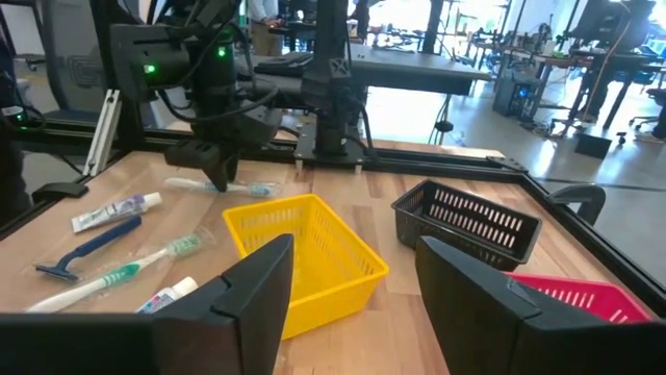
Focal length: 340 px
**Question:** Looking at the wrist feed, should the fingers be moved up or down to point at the yellow basket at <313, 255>?
**Answer:** down

**Question:** Is the gripper going to be short of the yellow basket even after moving 30 cm in the direction it points? Yes or no?
**Answer:** no

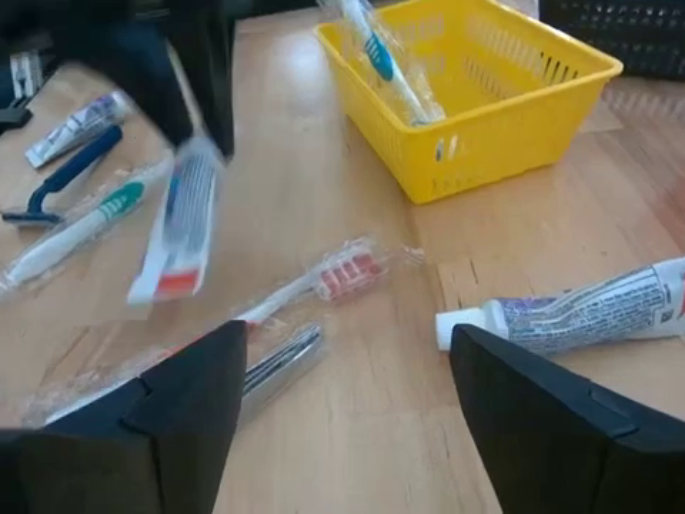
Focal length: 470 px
**Question:** Looking at the wrist feed, should the fingers be moved up or down to point at the wrapped toothbrush at <378, 59>?
**Answer:** up

**Question:** Is the gripper going to be short of the wrapped toothbrush at <378, 59> even after moving 40 cm in the direction it points? Yes or no?
**Answer:** no

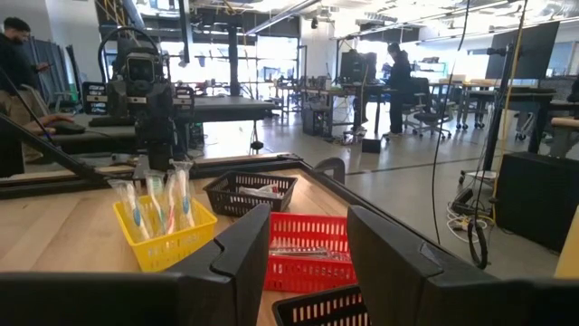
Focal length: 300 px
**Question:** Looking at the wrist feed, should the fingers be moved up or down to point at the red basket at <303, 249>?
**Answer:** down

**Question:** Is the gripper going to be short of the yellow basket at <165, 237> even after moving 30 cm in the direction it points? Yes or no?
**Answer:** no

